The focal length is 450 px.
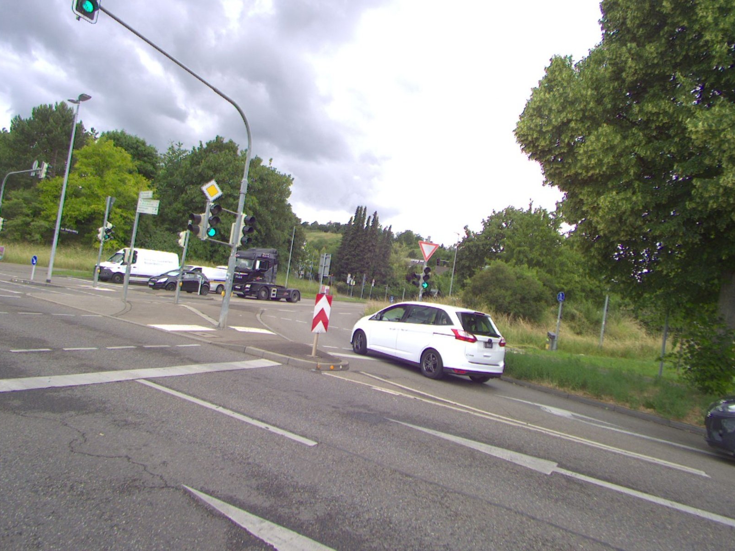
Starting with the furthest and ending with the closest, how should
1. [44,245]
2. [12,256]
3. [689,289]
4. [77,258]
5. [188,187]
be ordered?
[188,187]
[44,245]
[77,258]
[12,256]
[689,289]

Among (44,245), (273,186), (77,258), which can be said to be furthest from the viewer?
(273,186)

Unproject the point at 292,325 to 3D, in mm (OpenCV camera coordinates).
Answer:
(-2916, 1864, 17476)

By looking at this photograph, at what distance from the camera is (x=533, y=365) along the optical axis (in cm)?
1195

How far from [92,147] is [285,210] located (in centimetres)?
2403

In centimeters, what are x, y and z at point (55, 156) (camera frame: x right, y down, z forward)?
(-3429, -1258, 4880)

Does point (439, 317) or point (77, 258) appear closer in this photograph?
point (439, 317)

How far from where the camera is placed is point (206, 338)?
10091mm

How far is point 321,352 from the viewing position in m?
9.96

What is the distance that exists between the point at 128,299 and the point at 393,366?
1284 cm

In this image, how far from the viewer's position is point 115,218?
4526 cm

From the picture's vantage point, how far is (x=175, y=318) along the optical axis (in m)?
13.1

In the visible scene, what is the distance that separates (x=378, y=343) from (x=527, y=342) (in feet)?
47.6

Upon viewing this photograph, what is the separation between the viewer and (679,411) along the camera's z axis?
9297 mm

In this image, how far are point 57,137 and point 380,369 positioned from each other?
5146 centimetres

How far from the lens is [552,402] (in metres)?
9.49

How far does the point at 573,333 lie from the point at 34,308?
2657 cm

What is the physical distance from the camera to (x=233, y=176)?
194ft

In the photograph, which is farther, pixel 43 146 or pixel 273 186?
pixel 273 186

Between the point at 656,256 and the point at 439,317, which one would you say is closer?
the point at 439,317

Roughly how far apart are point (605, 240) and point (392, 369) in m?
6.52

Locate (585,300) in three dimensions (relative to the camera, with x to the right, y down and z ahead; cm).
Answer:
(1499, 170, 3182)

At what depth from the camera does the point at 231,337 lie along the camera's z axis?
1088 centimetres
